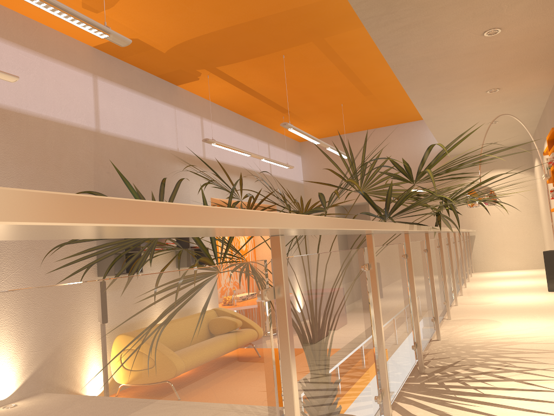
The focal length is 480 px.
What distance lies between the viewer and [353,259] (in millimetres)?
1940

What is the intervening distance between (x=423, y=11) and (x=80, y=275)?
433 centimetres

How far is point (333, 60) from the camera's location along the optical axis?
699 cm

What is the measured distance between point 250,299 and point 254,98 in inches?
299

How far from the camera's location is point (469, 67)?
5133 millimetres

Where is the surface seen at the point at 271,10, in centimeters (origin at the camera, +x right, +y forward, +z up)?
(-6, 537, 221)

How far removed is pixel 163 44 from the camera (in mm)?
5984

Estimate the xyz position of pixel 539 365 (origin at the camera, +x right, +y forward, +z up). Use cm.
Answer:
(160, 292, -96)

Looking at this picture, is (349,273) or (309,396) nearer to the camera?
(309,396)

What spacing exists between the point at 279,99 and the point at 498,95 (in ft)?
12.1

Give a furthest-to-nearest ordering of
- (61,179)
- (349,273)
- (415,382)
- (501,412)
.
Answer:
(61,179) > (415,382) > (501,412) > (349,273)

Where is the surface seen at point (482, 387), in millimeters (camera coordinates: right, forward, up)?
(1114, 2603, -973)

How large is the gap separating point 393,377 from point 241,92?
641 cm

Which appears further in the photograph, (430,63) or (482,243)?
(482,243)

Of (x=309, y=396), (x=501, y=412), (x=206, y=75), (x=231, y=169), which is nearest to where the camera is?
(x=309, y=396)

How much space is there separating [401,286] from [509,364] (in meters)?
0.91

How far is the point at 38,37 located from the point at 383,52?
3.65 metres

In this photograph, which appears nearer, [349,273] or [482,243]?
[349,273]

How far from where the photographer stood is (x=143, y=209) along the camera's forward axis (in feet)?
1.74

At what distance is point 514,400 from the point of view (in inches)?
93.0

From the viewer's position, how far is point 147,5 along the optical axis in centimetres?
504

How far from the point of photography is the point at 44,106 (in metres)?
5.12

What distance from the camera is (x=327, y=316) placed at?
158cm
